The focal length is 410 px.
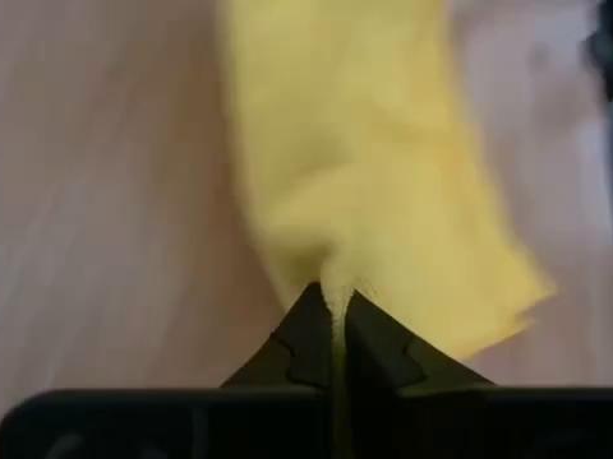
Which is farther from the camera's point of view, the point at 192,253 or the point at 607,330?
the point at 607,330

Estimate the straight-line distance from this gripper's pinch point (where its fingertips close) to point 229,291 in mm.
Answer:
40

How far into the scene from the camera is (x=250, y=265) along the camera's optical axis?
14.1 cm

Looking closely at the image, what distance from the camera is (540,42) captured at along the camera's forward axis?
311 mm

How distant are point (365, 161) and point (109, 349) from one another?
98 mm

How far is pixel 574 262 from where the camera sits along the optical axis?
0.25m

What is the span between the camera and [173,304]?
124 mm

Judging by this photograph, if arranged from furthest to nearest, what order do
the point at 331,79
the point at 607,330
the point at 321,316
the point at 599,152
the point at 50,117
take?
the point at 599,152 > the point at 607,330 > the point at 331,79 > the point at 50,117 > the point at 321,316

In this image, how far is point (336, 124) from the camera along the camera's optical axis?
0.14 meters

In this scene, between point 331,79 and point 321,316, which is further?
point 331,79

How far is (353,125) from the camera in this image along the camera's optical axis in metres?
0.14

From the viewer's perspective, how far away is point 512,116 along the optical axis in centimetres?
26.0

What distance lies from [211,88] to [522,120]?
207 mm

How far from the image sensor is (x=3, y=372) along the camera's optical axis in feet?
0.32

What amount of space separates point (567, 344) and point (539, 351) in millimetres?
27

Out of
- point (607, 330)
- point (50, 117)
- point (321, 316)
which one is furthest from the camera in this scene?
point (607, 330)

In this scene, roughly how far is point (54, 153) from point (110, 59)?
3.9 cm

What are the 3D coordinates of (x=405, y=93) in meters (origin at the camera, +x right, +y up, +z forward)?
(0.037, 0.051, 0.158)

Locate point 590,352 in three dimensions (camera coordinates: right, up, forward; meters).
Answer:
(0.160, -0.069, 0.235)

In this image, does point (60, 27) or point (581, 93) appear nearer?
point (60, 27)

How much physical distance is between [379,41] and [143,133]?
93 millimetres

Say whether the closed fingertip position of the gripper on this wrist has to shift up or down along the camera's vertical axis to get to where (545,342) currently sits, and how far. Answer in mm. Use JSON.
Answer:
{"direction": "down", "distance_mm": 38}

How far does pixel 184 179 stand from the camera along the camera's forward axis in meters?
0.14

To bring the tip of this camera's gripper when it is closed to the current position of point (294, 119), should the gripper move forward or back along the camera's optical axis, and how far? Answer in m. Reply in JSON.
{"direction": "forward", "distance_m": 0.025}

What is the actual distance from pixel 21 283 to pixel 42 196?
0.081 feet

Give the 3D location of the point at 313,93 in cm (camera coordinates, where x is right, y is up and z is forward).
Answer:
(0.2, 4.5, 13.9)

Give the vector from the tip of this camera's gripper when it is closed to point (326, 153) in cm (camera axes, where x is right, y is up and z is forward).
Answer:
(0.0, 4.5, 2.5)
